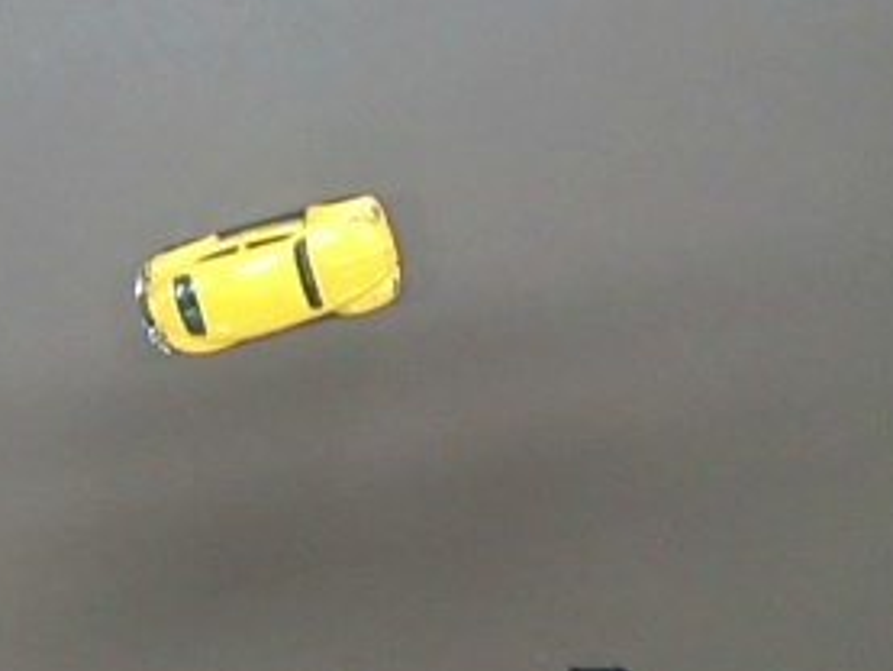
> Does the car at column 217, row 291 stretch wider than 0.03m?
yep
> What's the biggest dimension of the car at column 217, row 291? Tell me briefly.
At its longest, the car at column 217, row 291 measures roughly 0.108m.
